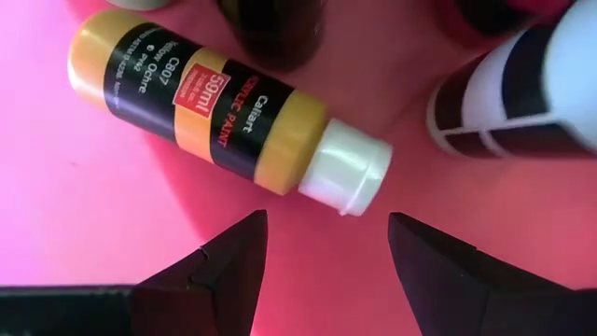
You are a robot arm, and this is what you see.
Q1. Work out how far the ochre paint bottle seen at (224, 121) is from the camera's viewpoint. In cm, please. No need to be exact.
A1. Roughly 8 cm from the viewpoint.

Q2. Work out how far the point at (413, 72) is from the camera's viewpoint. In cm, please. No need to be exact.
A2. Roughly 11 cm from the viewpoint.

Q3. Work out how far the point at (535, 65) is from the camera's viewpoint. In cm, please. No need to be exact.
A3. Roughly 7 cm from the viewpoint.

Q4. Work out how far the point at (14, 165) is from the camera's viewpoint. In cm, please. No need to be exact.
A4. Roughly 12 cm from the viewpoint.

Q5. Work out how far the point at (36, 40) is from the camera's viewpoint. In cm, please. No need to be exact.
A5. Roughly 12 cm from the viewpoint.

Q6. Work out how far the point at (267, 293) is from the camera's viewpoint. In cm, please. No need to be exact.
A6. Roughly 12 cm from the viewpoint.

